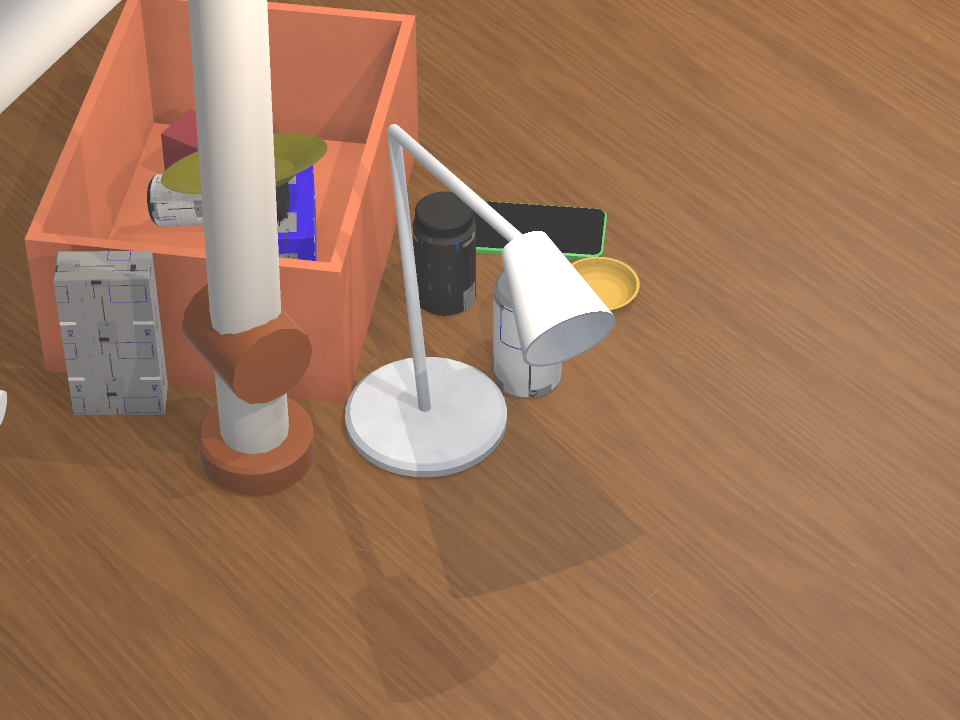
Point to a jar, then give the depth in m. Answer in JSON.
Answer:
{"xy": [445, 253], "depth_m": 2.546}

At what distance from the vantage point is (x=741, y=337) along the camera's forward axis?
8.492ft

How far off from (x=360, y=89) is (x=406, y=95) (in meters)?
0.084

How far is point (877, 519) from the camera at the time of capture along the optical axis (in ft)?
7.912

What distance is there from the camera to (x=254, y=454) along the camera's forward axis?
7.953 ft

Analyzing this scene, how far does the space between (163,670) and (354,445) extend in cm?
31.0

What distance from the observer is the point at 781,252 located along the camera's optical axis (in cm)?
268.0

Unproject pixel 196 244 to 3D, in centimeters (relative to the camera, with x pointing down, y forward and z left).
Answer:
(-11.9, 268.5, 29.1)

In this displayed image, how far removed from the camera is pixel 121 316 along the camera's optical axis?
242.2cm

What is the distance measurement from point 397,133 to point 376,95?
457 millimetres

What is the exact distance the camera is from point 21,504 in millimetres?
2427

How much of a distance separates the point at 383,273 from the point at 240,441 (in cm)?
31.6

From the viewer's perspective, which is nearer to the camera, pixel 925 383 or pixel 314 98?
pixel 925 383

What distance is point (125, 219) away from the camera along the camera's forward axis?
2.714m

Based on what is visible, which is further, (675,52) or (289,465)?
(675,52)

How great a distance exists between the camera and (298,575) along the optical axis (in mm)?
2363

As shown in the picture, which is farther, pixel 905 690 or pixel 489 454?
pixel 489 454

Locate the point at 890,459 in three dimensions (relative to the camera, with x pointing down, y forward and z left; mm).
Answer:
(94, 2467, -387)
